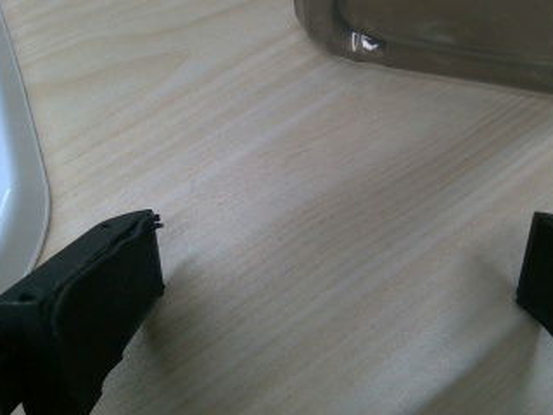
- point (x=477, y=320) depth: 9 centimetres
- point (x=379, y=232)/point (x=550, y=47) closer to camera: point (x=379, y=232)
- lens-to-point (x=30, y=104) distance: 13 centimetres
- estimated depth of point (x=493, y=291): 10 centimetres
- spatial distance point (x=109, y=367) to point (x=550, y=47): 17 centimetres
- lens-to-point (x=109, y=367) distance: 7 centimetres
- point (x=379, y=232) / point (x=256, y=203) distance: 4 centimetres
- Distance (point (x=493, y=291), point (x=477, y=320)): 1 centimetre
